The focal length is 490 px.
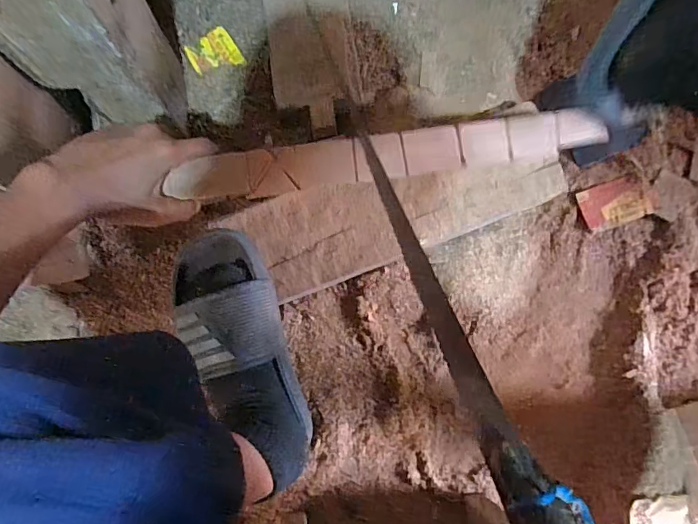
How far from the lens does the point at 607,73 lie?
0.44 m

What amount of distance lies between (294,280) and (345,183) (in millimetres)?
121

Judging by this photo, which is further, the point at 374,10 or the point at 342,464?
the point at 374,10

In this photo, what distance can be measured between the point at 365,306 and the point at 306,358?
0.298 ft

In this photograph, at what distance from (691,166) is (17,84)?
0.75 metres

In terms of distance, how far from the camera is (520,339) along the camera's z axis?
23.78 inches

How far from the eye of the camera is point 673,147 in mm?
648

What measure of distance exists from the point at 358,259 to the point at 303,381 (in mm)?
153

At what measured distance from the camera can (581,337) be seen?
0.60 meters

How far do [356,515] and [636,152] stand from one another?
55.2 cm

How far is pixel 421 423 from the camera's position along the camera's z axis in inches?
22.53

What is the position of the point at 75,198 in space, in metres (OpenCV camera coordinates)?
(-0.196, -0.045, 0.338)

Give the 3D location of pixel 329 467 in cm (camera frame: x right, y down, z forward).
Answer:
(-2.3, 22.8, 54.9)

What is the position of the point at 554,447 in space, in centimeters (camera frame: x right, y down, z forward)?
(23.4, 21.2, 58.9)

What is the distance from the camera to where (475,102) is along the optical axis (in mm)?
646

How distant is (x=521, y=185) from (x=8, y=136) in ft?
1.72

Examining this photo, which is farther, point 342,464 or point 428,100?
point 428,100

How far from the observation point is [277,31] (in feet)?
1.92

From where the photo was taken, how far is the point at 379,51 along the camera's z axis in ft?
2.07

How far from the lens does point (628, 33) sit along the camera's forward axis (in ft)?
1.38

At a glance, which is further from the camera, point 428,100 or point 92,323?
point 428,100
